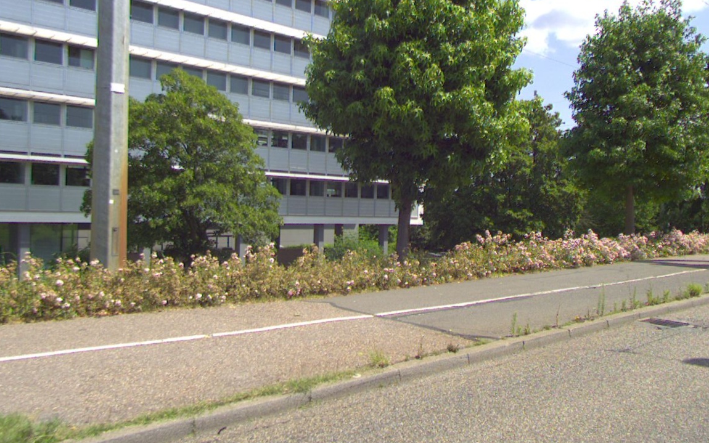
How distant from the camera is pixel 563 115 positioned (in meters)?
40.3

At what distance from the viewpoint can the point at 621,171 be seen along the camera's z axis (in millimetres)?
19257

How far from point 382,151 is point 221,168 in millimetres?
15511

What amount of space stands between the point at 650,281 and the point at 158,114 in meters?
18.2

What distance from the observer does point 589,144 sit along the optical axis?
20559mm

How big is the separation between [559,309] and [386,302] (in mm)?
2362

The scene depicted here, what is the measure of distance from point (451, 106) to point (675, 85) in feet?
37.1

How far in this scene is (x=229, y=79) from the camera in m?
42.1

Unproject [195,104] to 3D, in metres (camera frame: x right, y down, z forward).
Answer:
(-6.17, -4.36, 23.33)

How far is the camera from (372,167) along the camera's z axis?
12.3 meters

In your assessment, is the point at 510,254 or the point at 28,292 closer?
the point at 28,292

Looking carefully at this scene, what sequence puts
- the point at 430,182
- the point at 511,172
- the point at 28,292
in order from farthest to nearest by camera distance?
1. the point at 511,172
2. the point at 430,182
3. the point at 28,292

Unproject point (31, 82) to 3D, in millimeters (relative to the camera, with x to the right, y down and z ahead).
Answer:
(-18266, -7574, 33839)

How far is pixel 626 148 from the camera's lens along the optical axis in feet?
61.3

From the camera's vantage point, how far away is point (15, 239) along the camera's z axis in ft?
113

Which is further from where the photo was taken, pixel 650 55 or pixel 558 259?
pixel 650 55

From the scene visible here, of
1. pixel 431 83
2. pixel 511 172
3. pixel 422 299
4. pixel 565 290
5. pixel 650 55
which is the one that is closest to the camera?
pixel 422 299

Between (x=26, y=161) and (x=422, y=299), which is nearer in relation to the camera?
(x=422, y=299)

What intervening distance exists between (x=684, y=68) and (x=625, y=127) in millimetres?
2577

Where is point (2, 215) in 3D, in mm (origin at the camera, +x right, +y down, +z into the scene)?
(-19425, -288, 33095)

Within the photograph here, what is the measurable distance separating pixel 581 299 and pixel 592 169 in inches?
432

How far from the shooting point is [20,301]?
7259mm

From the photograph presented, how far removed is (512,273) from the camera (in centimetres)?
1278
